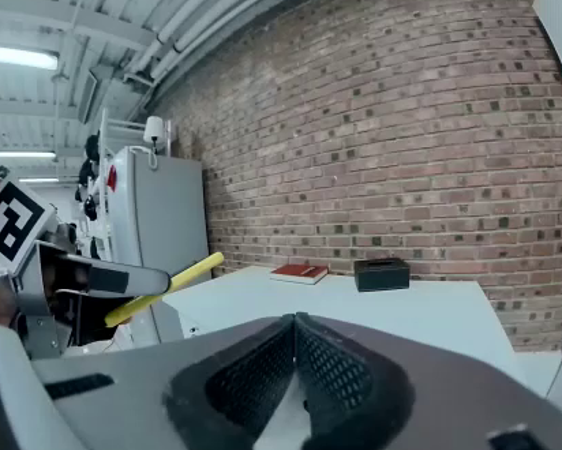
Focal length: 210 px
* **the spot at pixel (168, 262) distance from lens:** 121.3 cm.
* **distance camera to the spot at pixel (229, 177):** 135.9 cm.
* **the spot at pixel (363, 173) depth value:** 85.0 cm.
